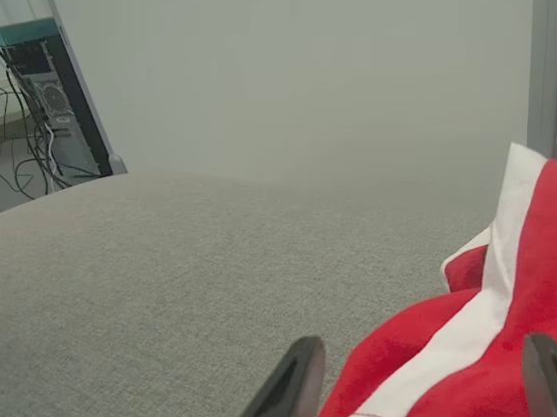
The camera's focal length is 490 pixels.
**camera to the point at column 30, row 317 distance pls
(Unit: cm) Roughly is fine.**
That's 36 centimetres.

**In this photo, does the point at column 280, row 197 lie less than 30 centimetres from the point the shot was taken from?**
nope

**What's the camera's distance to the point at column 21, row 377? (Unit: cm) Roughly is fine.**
Looks like 30 centimetres.

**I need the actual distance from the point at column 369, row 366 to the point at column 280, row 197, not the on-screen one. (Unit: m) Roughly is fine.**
Approximately 0.34 metres.

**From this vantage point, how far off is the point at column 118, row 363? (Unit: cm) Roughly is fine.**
Approximately 29 centimetres.

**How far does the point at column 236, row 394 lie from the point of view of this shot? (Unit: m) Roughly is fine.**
It's 0.24 metres away.

